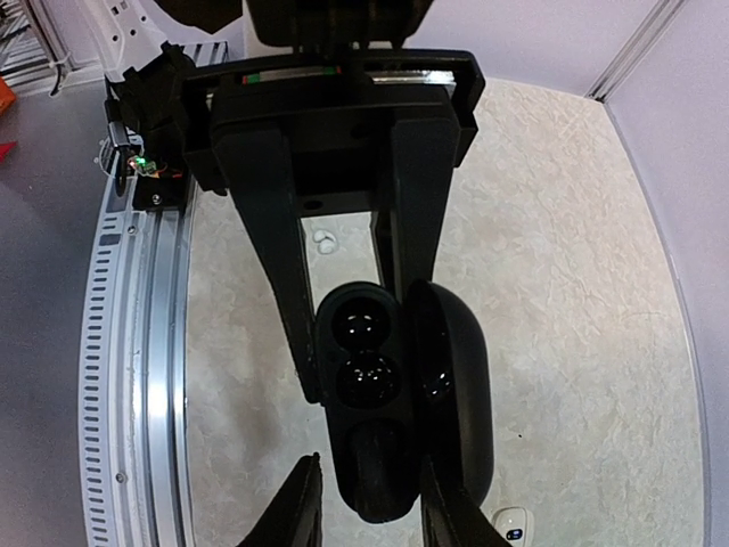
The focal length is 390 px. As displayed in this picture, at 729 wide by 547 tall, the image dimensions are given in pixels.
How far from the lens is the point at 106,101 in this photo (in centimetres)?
30.2

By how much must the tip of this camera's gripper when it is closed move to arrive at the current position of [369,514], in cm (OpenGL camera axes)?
(0.0, -0.9, 0.7)

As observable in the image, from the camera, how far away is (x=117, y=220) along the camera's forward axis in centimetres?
39.9

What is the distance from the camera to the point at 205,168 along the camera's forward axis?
125 millimetres

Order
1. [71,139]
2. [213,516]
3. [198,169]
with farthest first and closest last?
[71,139], [213,516], [198,169]

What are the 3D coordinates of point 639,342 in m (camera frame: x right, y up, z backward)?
(0.385, -0.100, -0.449)

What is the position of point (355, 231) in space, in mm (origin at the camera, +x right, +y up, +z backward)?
(-12, 45, -440)

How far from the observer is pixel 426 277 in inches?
4.09

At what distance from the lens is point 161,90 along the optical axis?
0.317 m

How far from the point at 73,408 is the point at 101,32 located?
37.8 centimetres

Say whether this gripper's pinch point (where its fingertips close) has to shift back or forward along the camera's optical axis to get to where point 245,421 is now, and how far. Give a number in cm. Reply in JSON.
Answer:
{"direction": "forward", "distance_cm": 25.6}

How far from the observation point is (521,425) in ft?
1.271

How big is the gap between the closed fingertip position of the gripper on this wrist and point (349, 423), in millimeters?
15

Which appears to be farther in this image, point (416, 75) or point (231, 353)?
point (231, 353)

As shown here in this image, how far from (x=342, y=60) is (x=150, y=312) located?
0.363m

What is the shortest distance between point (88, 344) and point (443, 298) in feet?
1.369

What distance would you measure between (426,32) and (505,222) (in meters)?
0.342

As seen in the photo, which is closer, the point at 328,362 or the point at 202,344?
the point at 328,362

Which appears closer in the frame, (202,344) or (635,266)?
(202,344)

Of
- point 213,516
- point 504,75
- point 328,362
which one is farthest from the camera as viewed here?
point 504,75

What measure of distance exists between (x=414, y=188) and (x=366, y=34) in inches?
1.73

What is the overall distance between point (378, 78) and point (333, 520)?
37.5cm

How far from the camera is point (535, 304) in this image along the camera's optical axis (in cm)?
44.3

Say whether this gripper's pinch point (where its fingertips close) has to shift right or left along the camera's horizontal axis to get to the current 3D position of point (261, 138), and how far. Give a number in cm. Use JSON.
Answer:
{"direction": "left", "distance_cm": 2.9}

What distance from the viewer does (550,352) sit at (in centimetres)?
42.4

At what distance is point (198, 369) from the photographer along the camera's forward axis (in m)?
0.359

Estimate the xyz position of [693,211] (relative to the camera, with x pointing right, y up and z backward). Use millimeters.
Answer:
(541, 100, -480)
